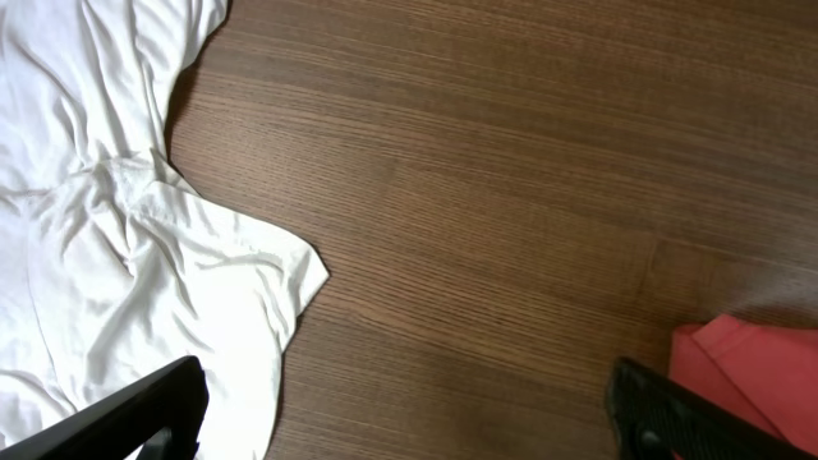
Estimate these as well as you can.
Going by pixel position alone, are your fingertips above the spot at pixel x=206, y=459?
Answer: yes
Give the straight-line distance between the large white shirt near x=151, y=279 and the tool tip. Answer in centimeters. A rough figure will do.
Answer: about 20 centimeters
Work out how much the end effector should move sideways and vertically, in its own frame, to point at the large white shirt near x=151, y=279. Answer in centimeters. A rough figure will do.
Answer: 15 centimeters to the left, 6 centimeters down
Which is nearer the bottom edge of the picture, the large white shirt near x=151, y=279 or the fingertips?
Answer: the fingertips
